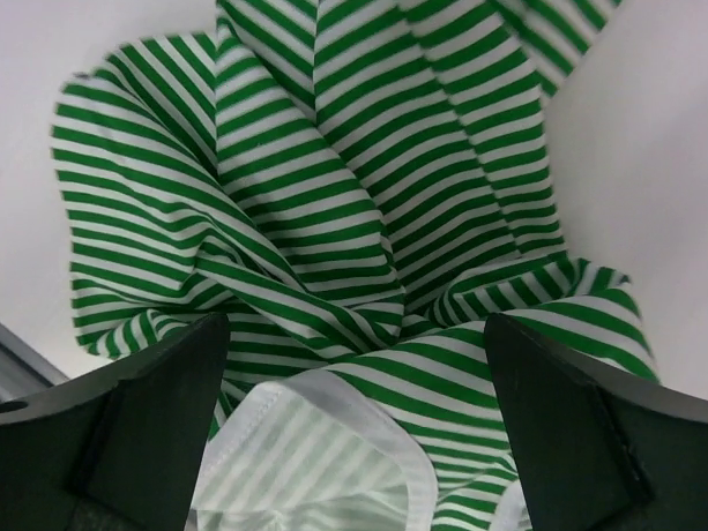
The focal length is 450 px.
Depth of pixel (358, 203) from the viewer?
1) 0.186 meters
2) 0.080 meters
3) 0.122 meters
1

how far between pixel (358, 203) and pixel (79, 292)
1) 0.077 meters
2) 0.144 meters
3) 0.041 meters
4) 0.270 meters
2

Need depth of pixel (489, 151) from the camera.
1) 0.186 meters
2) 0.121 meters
1

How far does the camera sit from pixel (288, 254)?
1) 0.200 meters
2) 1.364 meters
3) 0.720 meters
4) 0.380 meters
1

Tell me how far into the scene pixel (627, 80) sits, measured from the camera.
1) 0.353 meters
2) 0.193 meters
2

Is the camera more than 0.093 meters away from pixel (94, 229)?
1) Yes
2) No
1

